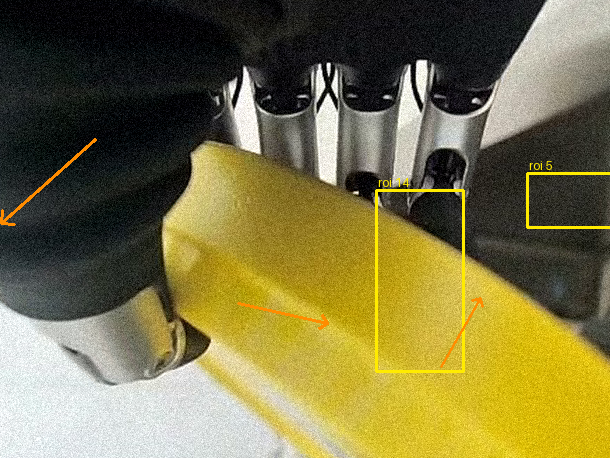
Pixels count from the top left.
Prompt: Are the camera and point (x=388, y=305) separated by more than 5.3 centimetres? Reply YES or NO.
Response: YES

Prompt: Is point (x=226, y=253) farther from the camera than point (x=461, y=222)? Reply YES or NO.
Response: NO

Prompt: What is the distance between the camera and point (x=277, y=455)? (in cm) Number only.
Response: 39.6

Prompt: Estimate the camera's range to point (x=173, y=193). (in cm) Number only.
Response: 6.4

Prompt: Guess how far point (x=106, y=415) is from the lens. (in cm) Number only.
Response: 36.9

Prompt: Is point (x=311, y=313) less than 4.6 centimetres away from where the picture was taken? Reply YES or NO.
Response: NO

